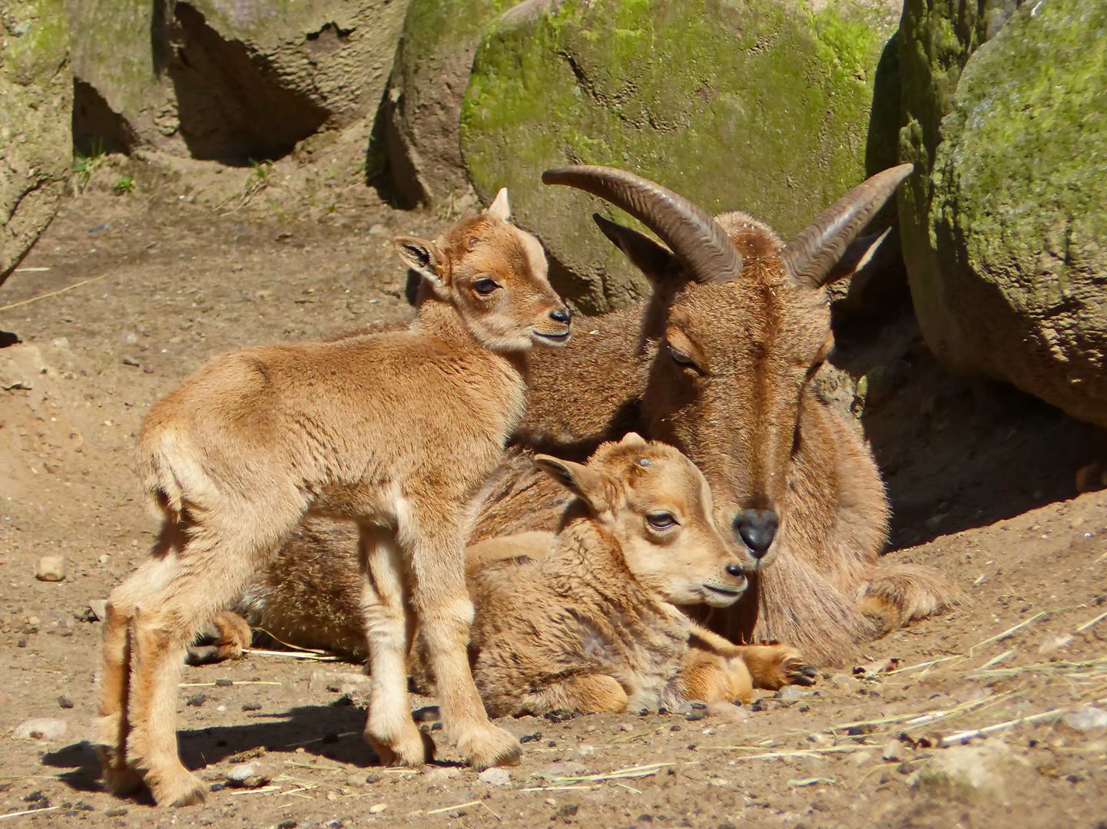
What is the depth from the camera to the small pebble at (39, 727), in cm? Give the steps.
Opposite edges: (14, 729), (67, 728)
Actual span across the view ≈ 23.0 cm
Span in the image = √((67 − 14)² + (729 − 728)²) = 53 px
Focal length ≈ 2570 px
Depth = focal length × actual span / span in the image = 2570 × 23.0 / 53 = 1115.3 cm
